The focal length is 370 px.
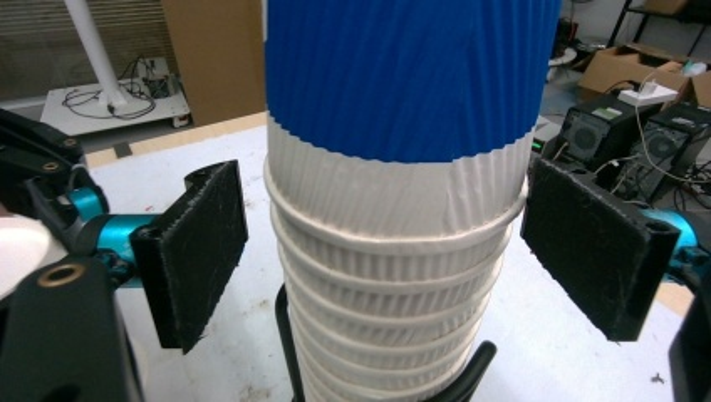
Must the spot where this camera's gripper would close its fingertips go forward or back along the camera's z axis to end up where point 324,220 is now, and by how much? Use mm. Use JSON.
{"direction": "back", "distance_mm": 25}

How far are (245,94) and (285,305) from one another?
6.199 ft

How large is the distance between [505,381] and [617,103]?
1543 millimetres

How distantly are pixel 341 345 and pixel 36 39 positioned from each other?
111.19 inches

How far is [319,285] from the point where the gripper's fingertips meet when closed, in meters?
0.027

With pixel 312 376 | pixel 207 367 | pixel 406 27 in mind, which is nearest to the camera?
pixel 406 27

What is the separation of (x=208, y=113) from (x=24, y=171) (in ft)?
6.242

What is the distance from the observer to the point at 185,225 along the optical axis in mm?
72

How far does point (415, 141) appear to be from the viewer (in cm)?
7.1

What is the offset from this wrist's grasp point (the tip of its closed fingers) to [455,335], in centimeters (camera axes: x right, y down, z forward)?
(2.3, 3.7, 0.4)

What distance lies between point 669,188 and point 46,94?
3227 millimetres

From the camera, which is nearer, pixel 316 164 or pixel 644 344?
pixel 316 164

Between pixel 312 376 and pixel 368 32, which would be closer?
pixel 368 32

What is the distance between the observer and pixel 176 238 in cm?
6.8

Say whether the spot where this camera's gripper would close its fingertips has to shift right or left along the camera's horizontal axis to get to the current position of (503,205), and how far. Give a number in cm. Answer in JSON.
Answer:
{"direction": "right", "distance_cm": 2.4}

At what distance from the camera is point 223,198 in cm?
9.1

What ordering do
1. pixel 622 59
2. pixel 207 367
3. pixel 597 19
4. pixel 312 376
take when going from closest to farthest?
pixel 312 376, pixel 207 367, pixel 622 59, pixel 597 19

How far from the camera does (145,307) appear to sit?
0.309 m

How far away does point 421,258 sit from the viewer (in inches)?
3.49

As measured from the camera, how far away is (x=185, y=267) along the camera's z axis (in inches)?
2.80

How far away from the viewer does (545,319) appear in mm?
305

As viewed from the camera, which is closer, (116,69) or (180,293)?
(180,293)

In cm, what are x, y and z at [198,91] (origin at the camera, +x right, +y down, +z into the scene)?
(-78.6, -55.0, 182.6)

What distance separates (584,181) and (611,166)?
1.647 metres

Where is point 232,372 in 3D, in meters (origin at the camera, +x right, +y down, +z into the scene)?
(-0.090, 0.127, 0.266)

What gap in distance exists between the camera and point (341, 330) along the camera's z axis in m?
0.112

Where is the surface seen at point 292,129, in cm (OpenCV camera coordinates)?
(-1.4, -1.6, 8.1)
